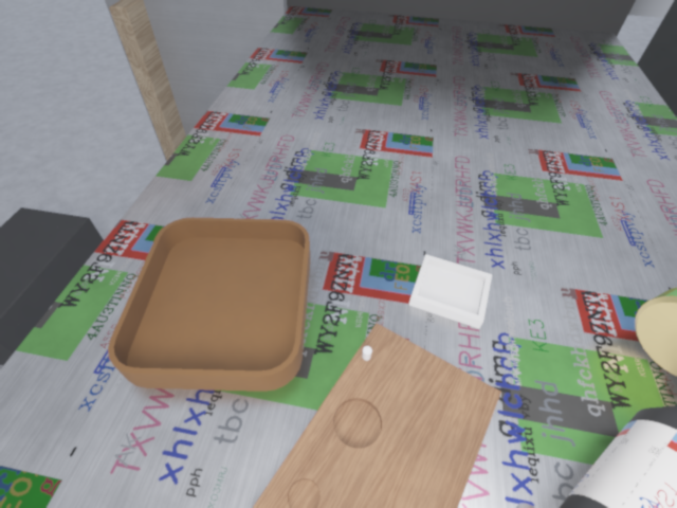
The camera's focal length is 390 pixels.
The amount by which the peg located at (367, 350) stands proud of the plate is 12 millimeters.
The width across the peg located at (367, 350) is 8 millimeters.
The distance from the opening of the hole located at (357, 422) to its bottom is 7 millimeters.
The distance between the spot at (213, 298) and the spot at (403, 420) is 226 millimeters.
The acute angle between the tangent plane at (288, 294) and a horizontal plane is 0°.
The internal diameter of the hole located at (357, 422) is 41 millimeters.
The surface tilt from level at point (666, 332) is 90°.
